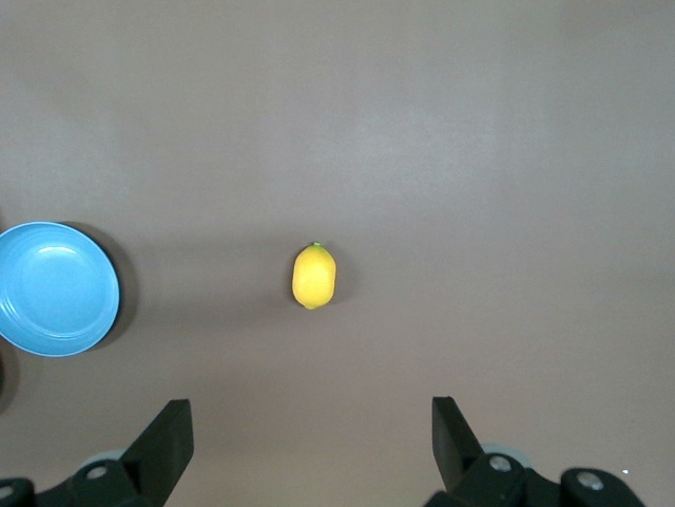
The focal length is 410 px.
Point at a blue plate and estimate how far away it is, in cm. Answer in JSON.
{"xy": [59, 285], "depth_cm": 59.4}
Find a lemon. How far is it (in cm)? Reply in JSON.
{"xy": [314, 264], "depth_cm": 54.5}
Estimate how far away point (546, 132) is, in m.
0.572
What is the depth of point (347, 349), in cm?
62.3
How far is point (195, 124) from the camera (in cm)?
56.8
